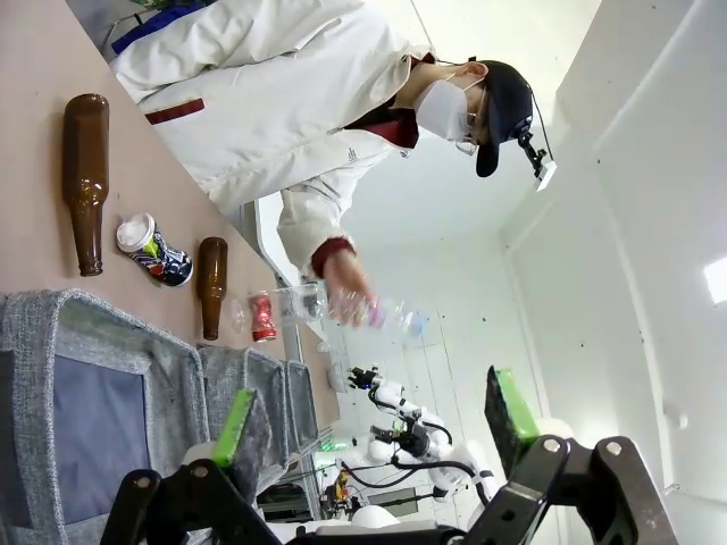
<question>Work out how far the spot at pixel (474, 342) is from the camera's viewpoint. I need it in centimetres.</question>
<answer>359.3cm</answer>
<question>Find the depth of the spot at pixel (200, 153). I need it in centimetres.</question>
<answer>71.1cm</answer>
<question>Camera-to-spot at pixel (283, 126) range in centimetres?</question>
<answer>70.6cm</answer>
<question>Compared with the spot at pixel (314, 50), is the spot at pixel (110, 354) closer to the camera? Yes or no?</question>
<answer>Yes</answer>
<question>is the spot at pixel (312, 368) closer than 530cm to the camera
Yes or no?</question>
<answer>Yes</answer>
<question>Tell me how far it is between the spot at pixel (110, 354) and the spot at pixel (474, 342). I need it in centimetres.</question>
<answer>348.4cm</answer>
